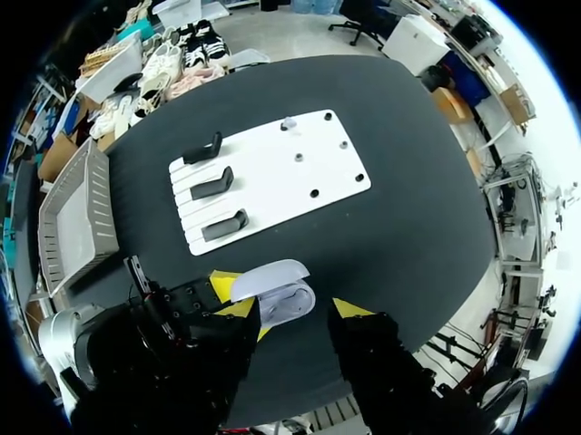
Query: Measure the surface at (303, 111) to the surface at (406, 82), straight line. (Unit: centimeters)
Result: 34.5 cm
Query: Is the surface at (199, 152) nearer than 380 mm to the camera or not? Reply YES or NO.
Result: YES
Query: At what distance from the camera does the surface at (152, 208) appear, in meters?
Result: 0.255 m
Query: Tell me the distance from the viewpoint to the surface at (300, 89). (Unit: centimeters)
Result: 29.8 cm
